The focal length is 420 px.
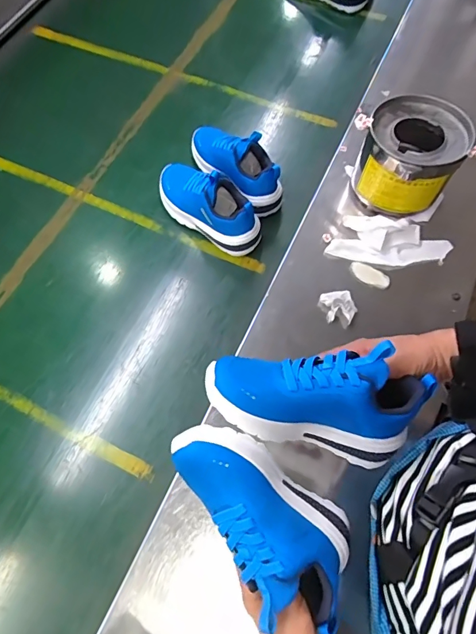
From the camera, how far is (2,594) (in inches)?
18.68

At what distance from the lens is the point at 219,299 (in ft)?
2.10

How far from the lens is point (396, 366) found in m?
0.42

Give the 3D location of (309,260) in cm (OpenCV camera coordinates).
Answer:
(10.7, -8.7, 64.2)

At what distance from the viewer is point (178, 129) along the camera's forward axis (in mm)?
780

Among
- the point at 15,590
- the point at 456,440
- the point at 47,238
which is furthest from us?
the point at 47,238

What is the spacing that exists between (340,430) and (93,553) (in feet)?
1.10

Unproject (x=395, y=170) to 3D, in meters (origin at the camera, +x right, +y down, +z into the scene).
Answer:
(0.215, -0.201, 0.588)

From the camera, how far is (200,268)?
0.66m

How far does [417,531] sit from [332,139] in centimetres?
63.7

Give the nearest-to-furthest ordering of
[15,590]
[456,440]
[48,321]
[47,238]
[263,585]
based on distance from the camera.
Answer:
[263,585]
[456,440]
[15,590]
[48,321]
[47,238]

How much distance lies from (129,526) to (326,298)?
0.40 meters

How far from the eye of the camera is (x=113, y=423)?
0.56 meters

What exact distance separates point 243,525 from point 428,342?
0.24 meters

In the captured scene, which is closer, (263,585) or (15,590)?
(263,585)

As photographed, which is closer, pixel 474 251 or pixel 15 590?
pixel 15 590

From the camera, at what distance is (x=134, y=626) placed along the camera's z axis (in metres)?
0.44

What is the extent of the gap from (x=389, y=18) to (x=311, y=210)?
0.57 m

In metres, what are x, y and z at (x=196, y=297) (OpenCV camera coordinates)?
(-0.066, -0.030, 0.638)

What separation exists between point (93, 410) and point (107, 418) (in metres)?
0.02

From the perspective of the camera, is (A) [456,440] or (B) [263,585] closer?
(B) [263,585]

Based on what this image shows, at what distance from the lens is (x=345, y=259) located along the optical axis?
642mm

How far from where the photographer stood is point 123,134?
2.510 ft
